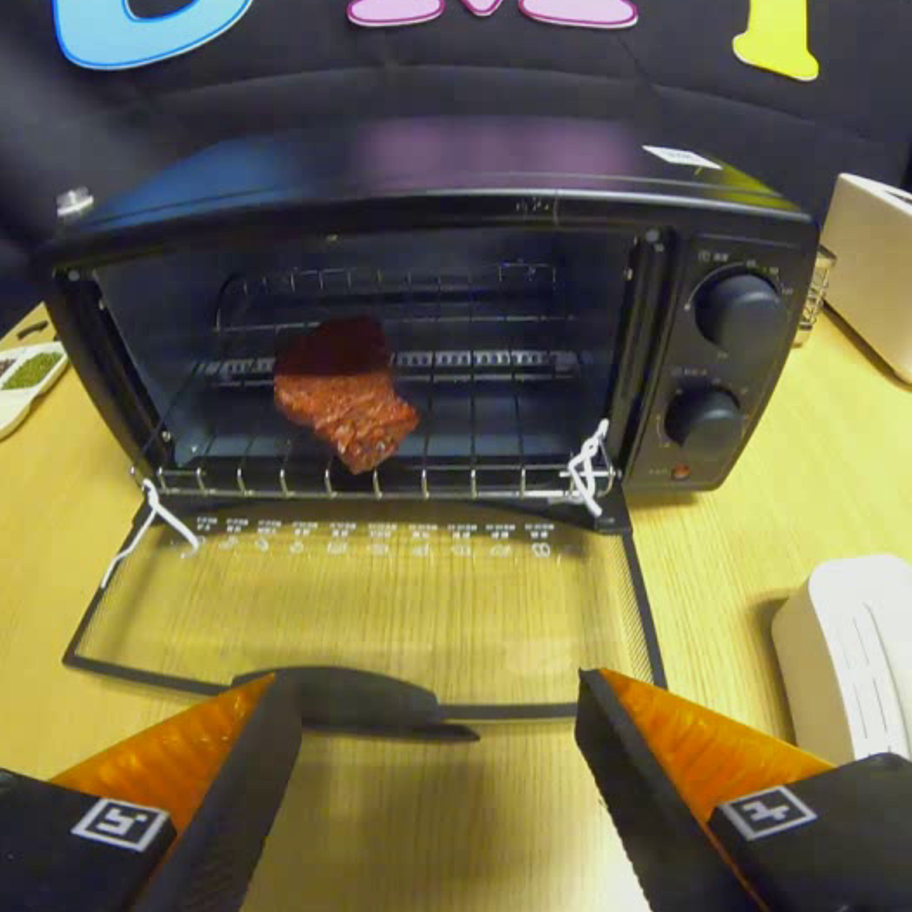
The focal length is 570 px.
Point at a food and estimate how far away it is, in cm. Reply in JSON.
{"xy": [338, 401], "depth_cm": 25.3}
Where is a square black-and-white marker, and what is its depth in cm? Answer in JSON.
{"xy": [123, 826], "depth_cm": 6.0}
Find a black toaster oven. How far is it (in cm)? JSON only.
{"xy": [609, 392], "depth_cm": 24.7}
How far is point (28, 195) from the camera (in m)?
0.54
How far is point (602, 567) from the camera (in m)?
0.27
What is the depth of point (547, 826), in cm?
17.4
